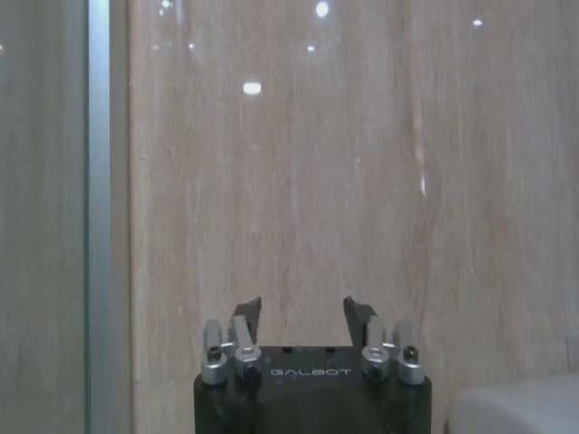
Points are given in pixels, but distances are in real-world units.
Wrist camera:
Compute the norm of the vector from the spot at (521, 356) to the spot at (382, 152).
0.280 meters
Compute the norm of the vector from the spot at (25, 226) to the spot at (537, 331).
0.617 meters
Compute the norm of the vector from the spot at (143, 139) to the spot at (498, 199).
0.463 meters
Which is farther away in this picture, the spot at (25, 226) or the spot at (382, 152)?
The spot at (382, 152)
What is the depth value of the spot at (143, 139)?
0.346 meters
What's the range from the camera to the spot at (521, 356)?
0.393 meters
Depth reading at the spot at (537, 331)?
0.398 meters
